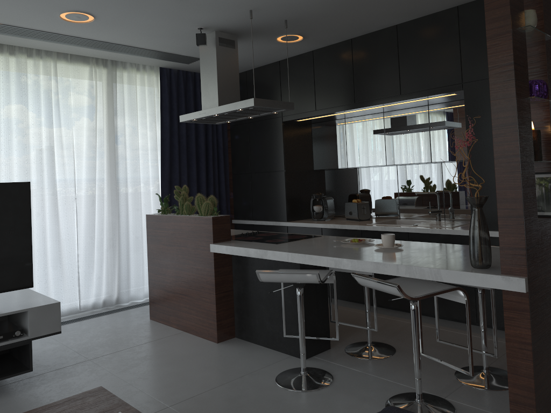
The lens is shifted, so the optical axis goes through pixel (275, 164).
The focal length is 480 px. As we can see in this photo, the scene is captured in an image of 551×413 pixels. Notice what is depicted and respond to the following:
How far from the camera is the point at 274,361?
321cm

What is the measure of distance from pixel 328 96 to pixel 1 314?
10.9 ft

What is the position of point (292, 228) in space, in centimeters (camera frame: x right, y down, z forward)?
(18, 70, 516)

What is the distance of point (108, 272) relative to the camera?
488 cm

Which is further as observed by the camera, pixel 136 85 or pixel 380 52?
pixel 136 85

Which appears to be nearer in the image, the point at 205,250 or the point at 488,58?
the point at 488,58

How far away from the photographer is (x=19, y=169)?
4372mm

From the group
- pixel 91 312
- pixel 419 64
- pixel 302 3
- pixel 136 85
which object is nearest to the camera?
pixel 302 3

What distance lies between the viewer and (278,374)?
118 inches

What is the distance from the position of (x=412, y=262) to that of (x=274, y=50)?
3019 mm

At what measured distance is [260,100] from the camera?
12.1ft

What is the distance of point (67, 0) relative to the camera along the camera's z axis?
3.33m

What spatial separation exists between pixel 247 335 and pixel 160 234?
3.95ft

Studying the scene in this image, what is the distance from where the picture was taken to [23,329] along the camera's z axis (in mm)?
2915

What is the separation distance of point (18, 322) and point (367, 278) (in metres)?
2.30

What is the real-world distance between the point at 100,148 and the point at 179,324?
2.01 meters

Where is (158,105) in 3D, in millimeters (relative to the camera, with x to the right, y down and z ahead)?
(-1318, -658, 5352)

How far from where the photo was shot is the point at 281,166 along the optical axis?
5277 mm

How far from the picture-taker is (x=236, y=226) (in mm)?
5856

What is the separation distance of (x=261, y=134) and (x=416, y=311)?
335cm

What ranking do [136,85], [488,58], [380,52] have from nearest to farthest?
1. [488,58]
2. [380,52]
3. [136,85]

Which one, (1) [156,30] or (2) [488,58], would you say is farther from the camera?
(1) [156,30]

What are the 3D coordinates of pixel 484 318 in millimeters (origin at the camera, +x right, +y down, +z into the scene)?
(1227, 910, 2796)
